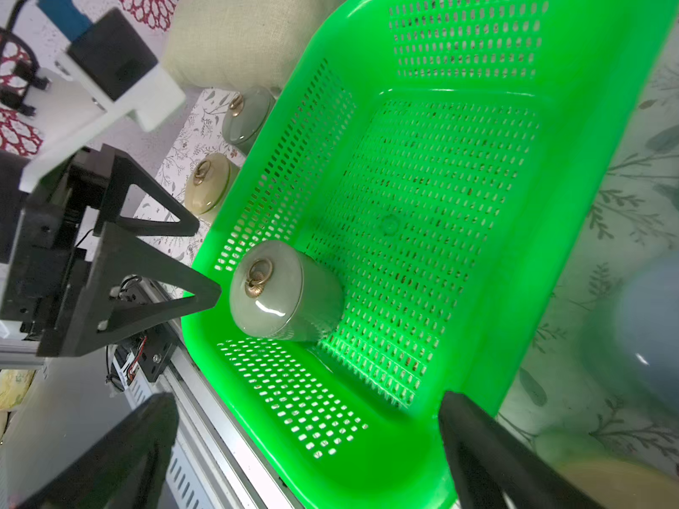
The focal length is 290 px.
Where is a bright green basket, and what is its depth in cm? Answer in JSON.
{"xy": [436, 144], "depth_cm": 29.7}
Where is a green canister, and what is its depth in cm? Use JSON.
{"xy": [287, 303], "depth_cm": 22.7}
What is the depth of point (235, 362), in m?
0.24
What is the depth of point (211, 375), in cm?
23.2
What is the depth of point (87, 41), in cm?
12.8
